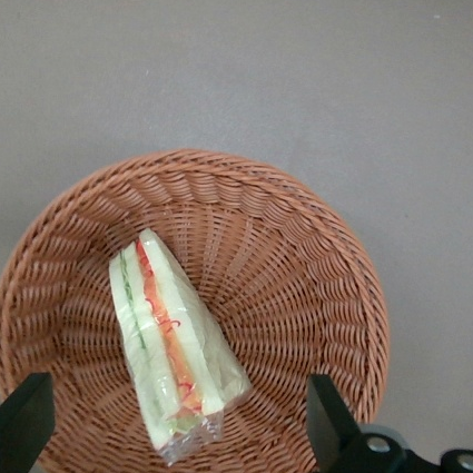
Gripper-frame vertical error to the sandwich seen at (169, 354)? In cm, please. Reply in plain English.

Shift 3.2 centimetres down.

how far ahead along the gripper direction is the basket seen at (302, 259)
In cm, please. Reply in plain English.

Approximately 18.5 centimetres.

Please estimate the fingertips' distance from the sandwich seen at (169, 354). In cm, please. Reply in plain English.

10.1 centimetres, roughly.

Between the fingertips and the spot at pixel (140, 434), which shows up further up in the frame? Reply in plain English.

In the frame, the fingertips appear further up.

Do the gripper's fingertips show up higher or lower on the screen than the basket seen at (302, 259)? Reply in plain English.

In the picture, the gripper's fingertips appear lower than the basket seen at (302, 259).

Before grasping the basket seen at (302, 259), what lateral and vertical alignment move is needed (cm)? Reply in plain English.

Roughly 8.2 centimetres right and 0.8 centimetres up.

